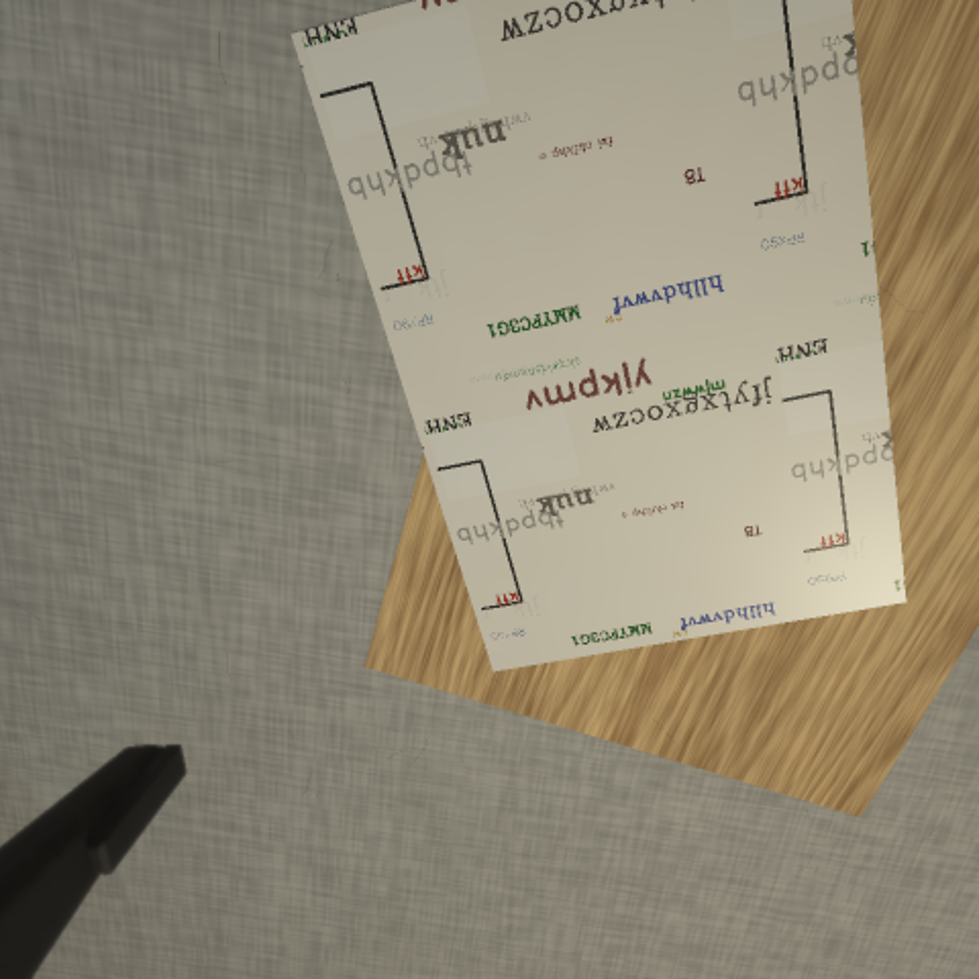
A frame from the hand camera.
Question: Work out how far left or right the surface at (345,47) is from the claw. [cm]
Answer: Approximately 10.6 centimetres to the left.

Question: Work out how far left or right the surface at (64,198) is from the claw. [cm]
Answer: Approximately 23.2 centimetres to the left.

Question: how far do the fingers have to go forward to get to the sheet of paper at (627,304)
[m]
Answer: Still 0.276 metres.

